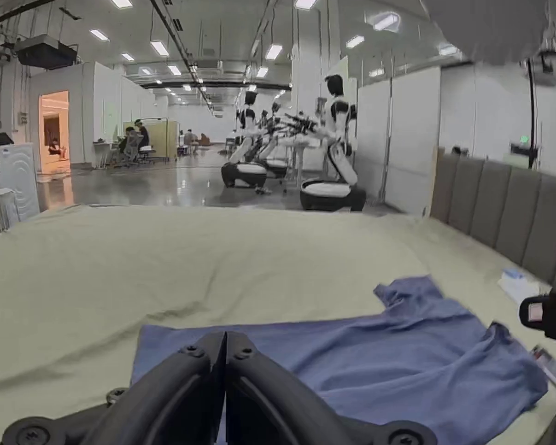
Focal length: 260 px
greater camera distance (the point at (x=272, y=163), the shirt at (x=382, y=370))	the point at (x=272, y=163)
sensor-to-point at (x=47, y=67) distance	4.32 m
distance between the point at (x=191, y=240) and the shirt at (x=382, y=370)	0.62 m
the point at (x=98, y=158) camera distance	5.96 m
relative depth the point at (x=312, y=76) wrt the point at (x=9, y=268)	5.41 m
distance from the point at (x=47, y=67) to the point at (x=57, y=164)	3.02 m
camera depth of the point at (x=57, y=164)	5.82 m
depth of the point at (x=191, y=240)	0.76 m
